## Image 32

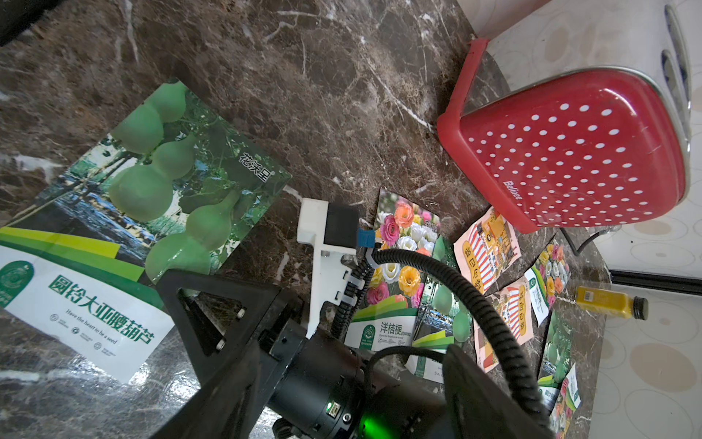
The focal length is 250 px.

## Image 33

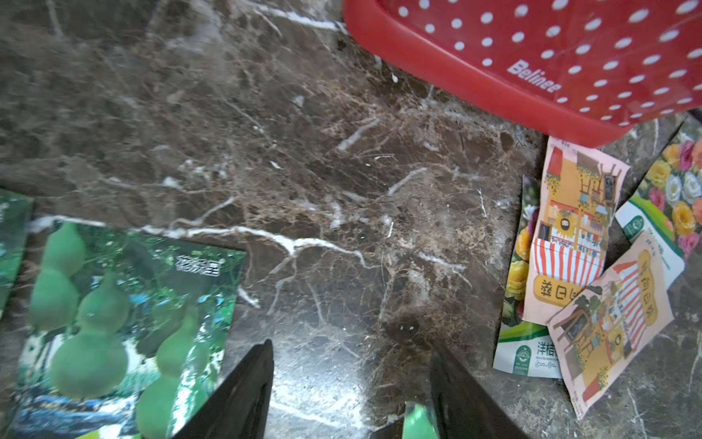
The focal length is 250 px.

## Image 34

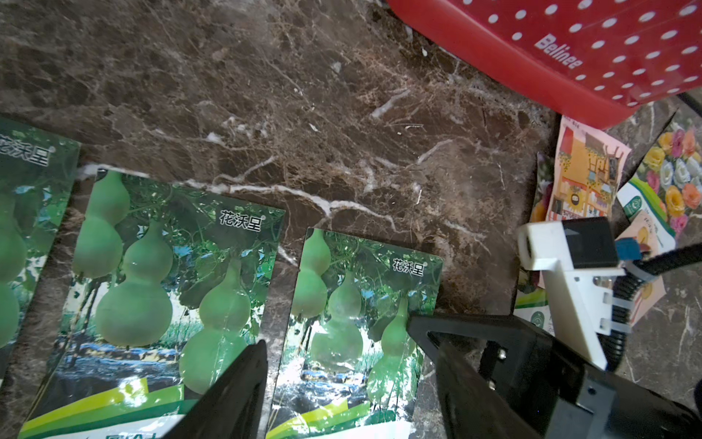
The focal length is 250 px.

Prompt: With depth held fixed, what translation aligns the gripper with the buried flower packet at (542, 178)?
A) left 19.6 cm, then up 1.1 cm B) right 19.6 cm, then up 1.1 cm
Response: B

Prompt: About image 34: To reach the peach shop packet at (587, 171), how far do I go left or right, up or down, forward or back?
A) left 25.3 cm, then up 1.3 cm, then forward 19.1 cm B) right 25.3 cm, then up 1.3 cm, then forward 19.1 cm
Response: B

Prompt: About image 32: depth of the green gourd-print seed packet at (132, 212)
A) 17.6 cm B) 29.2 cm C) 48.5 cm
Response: A

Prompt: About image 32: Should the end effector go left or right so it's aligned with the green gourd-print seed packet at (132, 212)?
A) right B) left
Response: B

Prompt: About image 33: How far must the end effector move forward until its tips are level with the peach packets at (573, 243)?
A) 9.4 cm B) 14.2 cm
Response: B

